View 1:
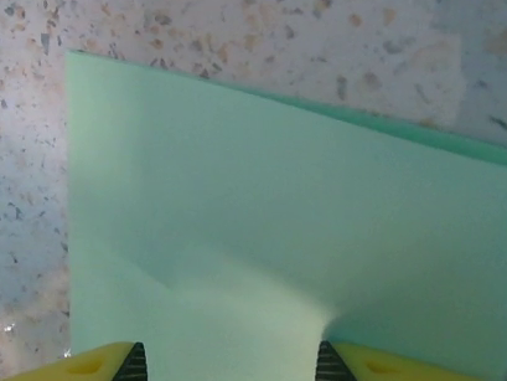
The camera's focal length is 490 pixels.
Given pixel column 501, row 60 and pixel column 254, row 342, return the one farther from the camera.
pixel column 254, row 342
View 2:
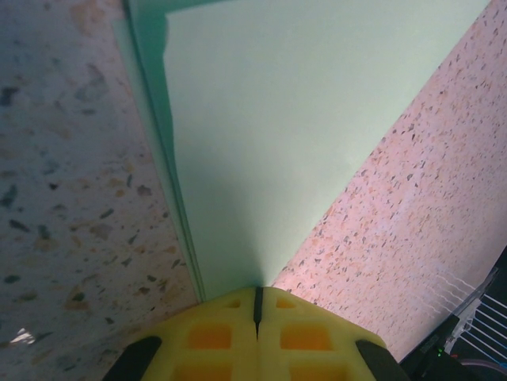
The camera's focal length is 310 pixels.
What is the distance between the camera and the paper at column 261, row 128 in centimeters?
6.7 centimeters
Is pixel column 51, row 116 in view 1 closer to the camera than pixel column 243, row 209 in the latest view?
no
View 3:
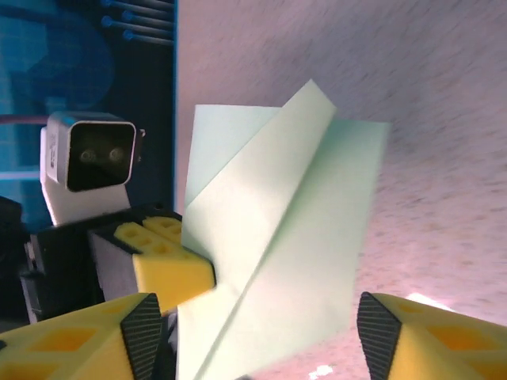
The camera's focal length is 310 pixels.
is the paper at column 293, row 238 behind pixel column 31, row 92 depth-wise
no
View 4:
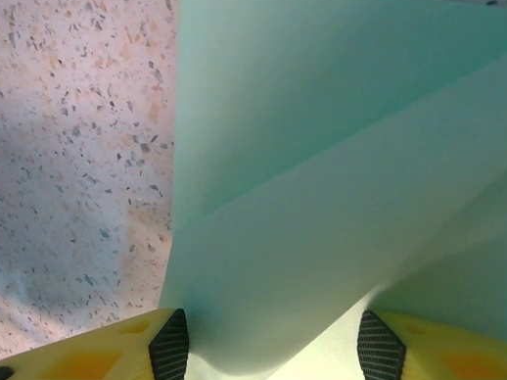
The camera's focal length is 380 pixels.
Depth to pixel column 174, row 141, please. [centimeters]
10.2 centimeters
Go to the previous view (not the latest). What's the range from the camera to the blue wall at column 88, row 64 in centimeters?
61.9 centimeters
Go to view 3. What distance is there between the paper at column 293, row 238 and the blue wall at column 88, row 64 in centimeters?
66.0 centimeters
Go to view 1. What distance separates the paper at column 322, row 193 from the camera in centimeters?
8.5 centimeters
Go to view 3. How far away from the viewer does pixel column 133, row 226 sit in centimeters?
18.1 centimeters
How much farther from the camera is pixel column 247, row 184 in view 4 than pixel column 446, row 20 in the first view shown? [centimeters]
2.5 centimeters
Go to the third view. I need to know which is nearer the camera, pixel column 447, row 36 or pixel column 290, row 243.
pixel column 290, row 243
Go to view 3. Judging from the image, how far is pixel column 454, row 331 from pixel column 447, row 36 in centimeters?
19.1 centimeters
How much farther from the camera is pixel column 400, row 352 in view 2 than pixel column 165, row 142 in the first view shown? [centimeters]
21.6 centimeters
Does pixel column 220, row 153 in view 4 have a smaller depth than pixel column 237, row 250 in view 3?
yes
